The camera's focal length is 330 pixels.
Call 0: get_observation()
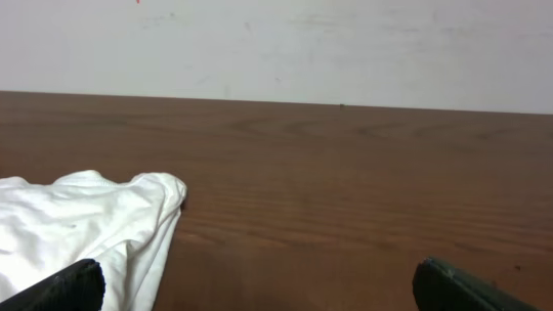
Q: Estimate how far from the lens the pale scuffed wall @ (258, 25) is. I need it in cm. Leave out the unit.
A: 55.0
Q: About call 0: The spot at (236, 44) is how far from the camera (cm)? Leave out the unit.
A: 56.6
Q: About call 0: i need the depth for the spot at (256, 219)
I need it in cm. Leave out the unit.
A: 35.2
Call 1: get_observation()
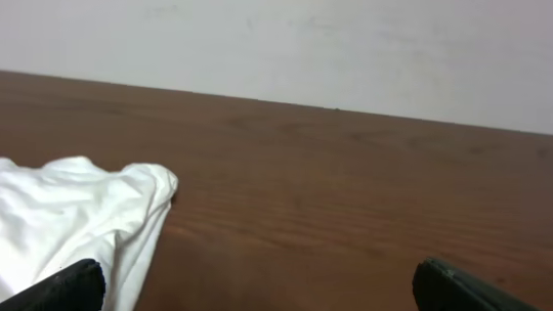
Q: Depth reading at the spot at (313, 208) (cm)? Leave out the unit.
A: 37.7
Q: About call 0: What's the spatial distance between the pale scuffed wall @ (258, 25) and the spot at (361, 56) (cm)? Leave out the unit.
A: 18.3
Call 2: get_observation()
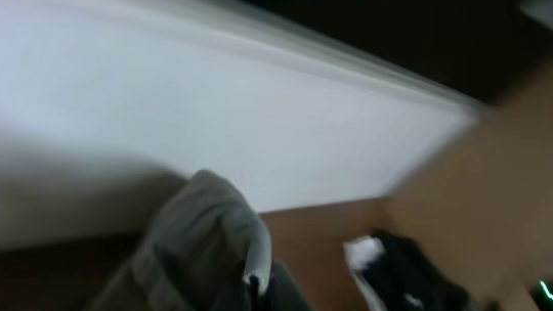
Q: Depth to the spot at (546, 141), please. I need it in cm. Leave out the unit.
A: 78.2
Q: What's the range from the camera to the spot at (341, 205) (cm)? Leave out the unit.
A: 93.7
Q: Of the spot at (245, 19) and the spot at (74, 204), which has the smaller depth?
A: spot at (245, 19)
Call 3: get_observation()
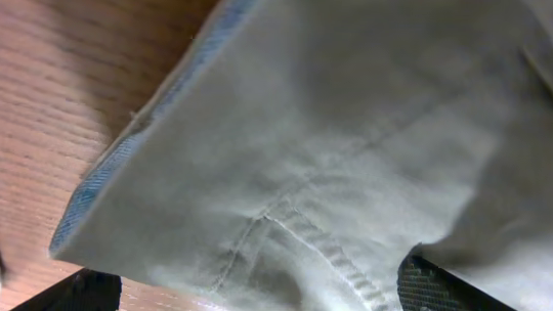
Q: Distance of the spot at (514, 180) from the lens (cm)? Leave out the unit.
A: 8.4
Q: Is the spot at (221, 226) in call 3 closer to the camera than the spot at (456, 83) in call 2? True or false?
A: True
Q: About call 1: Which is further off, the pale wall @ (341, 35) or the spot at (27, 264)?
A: pale wall @ (341, 35)
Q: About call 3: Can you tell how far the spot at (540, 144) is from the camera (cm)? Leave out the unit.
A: 7.8
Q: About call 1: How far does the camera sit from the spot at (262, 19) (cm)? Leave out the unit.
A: 54.7
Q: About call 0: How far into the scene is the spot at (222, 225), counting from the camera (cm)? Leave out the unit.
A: 34.1
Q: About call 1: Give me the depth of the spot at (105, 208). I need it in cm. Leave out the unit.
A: 28.7
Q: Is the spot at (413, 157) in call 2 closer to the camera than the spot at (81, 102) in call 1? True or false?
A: False
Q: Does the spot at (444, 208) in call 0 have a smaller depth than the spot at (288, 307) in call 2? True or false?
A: False
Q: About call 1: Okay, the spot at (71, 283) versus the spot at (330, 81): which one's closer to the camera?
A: spot at (71, 283)
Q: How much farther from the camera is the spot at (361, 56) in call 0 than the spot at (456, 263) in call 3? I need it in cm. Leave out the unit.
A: 48.1
